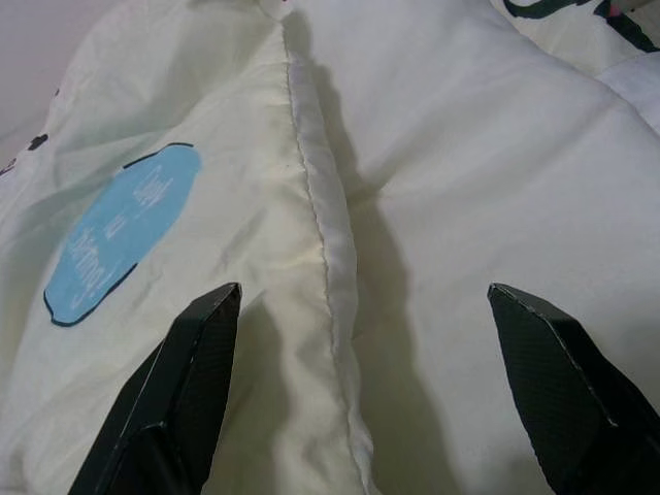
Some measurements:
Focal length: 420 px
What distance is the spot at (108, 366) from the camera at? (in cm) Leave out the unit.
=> 13.3
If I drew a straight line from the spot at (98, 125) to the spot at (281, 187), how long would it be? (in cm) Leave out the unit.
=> 15.4
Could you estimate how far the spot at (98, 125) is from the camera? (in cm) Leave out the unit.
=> 23.4
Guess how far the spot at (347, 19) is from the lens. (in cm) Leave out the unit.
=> 26.5
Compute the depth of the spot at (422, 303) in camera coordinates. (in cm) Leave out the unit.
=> 15.6
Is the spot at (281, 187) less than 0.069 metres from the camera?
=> Nope
